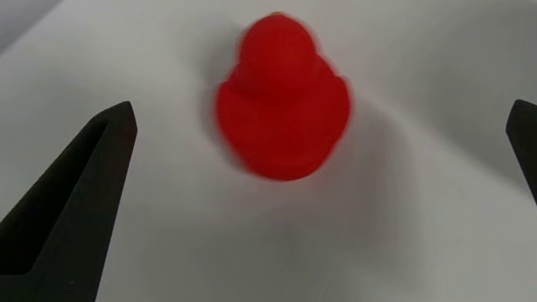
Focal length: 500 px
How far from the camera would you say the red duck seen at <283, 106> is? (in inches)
The camera is 6.5 in from the red duck seen at <283, 106>.
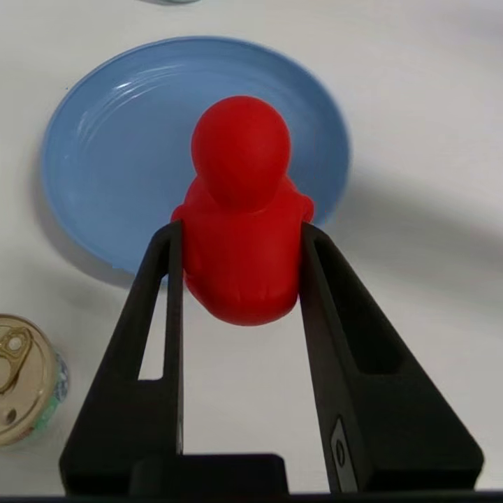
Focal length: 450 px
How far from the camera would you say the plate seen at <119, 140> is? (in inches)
The camera is 12.7 in from the plate seen at <119, 140>.
